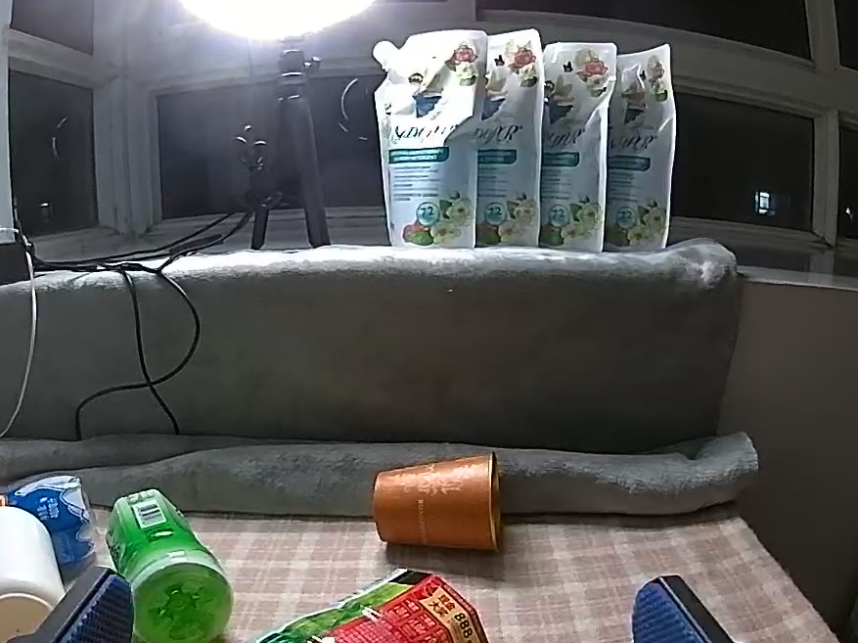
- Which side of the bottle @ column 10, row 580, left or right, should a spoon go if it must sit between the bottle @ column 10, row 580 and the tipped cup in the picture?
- right
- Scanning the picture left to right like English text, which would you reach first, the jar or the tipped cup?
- the jar
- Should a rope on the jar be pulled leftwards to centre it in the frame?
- no
